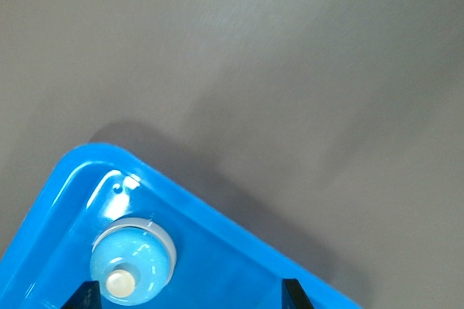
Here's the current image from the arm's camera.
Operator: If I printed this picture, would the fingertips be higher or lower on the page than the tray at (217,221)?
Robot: lower
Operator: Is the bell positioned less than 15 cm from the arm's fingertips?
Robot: yes
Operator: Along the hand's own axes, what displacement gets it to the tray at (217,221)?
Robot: 1.6 cm right, 2.3 cm up and 4.5 cm forward
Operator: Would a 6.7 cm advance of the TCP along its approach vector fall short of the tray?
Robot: no
